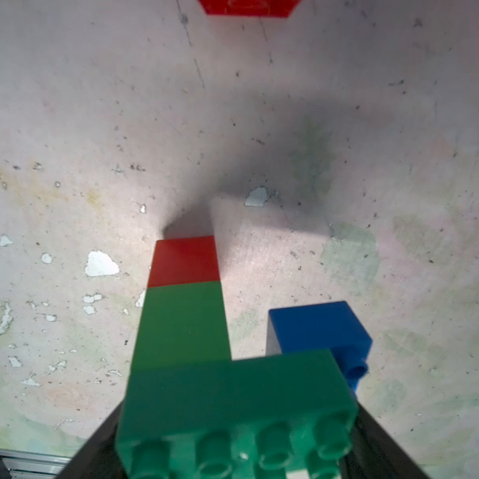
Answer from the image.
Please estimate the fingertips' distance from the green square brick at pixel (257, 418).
Approx. 3.6 cm.
